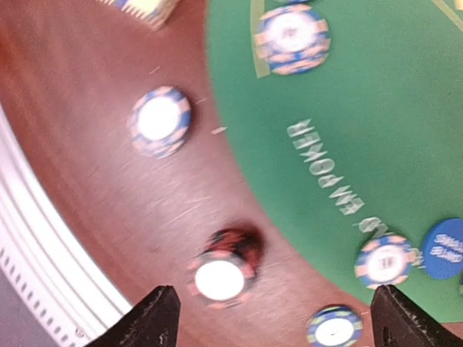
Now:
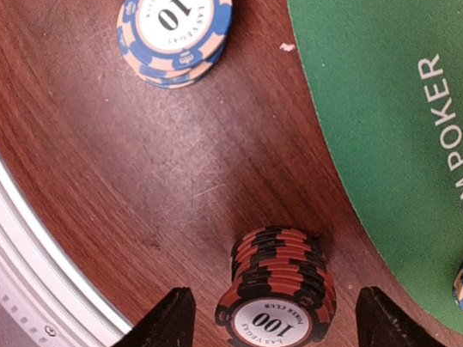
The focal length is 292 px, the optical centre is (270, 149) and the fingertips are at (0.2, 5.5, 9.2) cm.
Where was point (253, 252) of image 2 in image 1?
[211, 244]
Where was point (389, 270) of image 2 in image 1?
[303, 258]
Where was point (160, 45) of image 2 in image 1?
[152, 135]
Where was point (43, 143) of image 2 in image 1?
[84, 193]
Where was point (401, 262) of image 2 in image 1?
[310, 252]
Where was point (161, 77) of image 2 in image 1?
[154, 152]
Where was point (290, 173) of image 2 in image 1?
[229, 198]
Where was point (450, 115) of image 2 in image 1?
[323, 152]
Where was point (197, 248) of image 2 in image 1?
[182, 249]
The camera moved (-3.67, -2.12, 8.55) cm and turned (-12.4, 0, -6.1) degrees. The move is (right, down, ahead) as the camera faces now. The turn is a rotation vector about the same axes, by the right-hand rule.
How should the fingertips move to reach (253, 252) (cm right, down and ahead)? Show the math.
In image 1: (211, 244)
Lens distortion: small
Corrected for the turn = (211, 244) rotated by (12.4, 0, 6.1) degrees = (207, 171)
Shift in y = 171 − 252 = -81 px
Pixels from centre = 171 − 149 = 22 px
Depth = (focal length × move down − pixels from centre × move ahead) / shift = (292 × (-2.12) − 22 × 8.55) / (-81) = (-619.04 − 188.1) / (-81) = -807.14 / (-81) = 10.0 cm
Right of the camera = (x − centre x) × depth / focal length = (253 − 270) × 10.0 / 292 = -0.6 cm
Down from the camera = (y − centre y) × depth / focal length = (252 − 149) × 10.0 / 292 = 3.5 cm
Offset = (right, down, depth) − fingertips = (-0.6, 3.5, 10.0) − (0.2, 5.5, 9.2) = (-0.8, -2.0, 0.8) cm
Between the fingers? maybe
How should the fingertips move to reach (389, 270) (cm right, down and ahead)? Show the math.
In image 1: (303, 258)
Lens distortion: too large to triangulate
Estimated depth ≈ 11.8 cm
Right of the camera ≈ 5.4 cm
Down from the camera ≈ 5.5 cm
Offset = (right, down, depth) − fingertips = (5.4, 5.5, 11.8) − (0.2, 5.5, 9.2) = (5.2, 0.0, 2.6) cm
Between the fingers? no
